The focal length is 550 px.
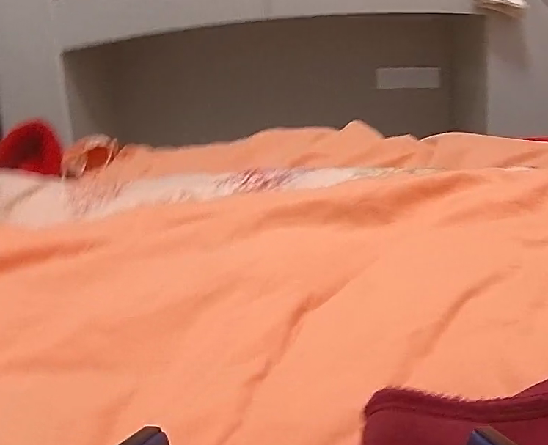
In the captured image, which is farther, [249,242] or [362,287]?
[249,242]

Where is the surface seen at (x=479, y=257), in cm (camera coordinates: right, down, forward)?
(14.8, 2.3, 38.1)

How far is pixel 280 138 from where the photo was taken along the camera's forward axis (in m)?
1.16

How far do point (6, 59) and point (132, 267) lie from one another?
63.78 inches

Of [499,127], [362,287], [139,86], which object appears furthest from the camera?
[139,86]

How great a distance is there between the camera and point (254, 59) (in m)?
2.14

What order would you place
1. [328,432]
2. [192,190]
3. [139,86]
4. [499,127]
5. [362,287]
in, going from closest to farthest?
[328,432] → [362,287] → [192,190] → [499,127] → [139,86]

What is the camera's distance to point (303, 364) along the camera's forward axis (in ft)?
1.00

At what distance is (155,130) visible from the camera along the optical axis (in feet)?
7.39

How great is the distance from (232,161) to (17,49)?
110.8cm

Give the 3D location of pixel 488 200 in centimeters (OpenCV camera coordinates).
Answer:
(20.0, -2.4, 49.2)

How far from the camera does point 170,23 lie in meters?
1.65

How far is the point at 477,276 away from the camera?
35.5 cm

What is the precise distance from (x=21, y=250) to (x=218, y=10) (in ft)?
4.45

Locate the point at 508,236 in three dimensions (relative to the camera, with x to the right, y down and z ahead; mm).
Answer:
(186, 7, 414)

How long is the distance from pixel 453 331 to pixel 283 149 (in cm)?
83.2

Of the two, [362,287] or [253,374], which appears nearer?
[253,374]

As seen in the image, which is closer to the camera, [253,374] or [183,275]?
[253,374]

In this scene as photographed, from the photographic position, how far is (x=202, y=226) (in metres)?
0.47

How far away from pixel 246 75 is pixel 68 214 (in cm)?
153.6

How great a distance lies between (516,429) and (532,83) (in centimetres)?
164.6

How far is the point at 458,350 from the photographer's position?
0.956 ft

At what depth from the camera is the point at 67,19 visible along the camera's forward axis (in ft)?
5.41
